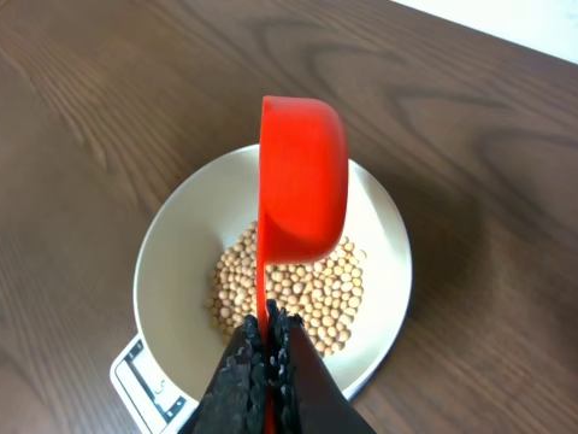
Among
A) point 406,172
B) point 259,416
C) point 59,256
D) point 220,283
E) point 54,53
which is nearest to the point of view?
point 259,416

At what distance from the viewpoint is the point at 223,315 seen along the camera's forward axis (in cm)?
27.7

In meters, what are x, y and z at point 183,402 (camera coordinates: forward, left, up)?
(0.286, 0.079, -0.138)

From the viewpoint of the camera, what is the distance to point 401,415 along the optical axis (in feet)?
0.883

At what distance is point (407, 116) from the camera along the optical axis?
0.367m

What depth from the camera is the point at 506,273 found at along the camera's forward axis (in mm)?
292

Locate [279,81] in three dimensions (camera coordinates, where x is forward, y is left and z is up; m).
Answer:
(0.424, 0.010, 0.147)

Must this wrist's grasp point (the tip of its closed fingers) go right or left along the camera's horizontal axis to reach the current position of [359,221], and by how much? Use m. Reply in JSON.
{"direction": "right", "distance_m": 0.053}

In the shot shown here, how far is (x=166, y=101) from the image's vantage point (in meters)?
0.455

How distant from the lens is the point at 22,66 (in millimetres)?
569

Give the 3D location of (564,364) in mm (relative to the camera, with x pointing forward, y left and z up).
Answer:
(262, -174, -94)

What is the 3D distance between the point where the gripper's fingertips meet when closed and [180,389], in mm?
136

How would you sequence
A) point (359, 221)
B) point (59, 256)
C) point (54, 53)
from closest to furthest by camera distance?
point (359, 221) → point (59, 256) → point (54, 53)

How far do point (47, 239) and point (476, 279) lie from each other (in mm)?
418

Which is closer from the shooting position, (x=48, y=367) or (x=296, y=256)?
(x=296, y=256)

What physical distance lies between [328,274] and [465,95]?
0.216 m

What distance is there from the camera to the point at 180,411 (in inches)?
11.20

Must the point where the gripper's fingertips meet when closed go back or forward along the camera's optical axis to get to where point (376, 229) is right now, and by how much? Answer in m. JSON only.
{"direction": "forward", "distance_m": 0.149}

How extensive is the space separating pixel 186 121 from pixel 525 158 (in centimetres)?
32.9

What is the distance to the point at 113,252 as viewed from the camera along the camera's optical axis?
381 mm

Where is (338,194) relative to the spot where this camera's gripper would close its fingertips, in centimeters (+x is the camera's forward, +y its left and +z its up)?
(1.3, -2.1, 4.0)

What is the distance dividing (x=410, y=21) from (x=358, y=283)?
0.300m

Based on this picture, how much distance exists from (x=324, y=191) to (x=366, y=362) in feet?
0.422

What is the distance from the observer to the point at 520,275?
0.290m

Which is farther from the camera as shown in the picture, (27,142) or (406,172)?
(27,142)

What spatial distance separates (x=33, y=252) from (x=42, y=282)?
4.4cm

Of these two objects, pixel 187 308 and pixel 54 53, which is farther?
pixel 54 53
